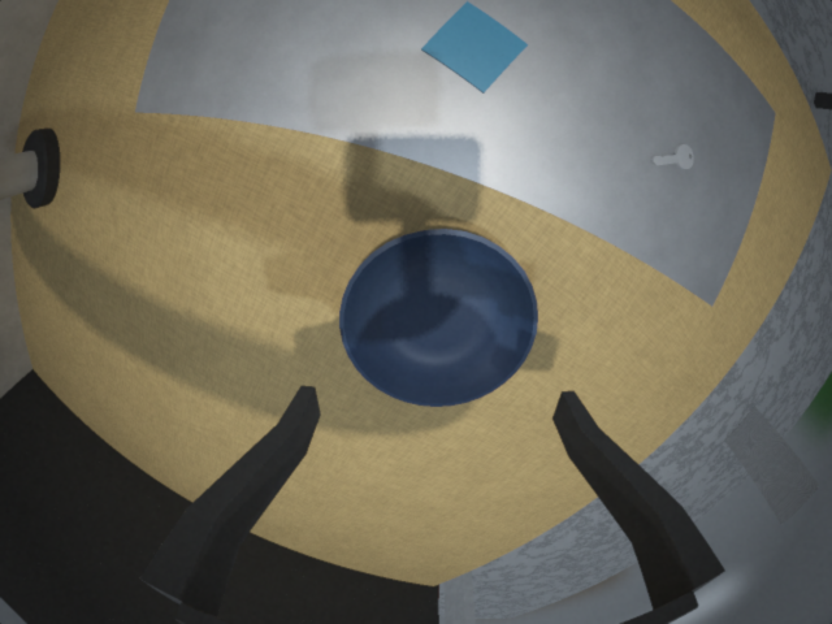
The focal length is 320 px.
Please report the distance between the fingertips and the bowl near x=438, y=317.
10 cm.
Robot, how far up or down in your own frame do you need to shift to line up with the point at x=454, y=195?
Up by 8 cm.
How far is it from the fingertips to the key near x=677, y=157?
24 cm.
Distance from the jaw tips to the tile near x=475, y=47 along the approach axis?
9 cm.
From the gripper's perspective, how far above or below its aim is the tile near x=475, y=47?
Up by 17 cm.
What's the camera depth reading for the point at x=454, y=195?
19 cm.
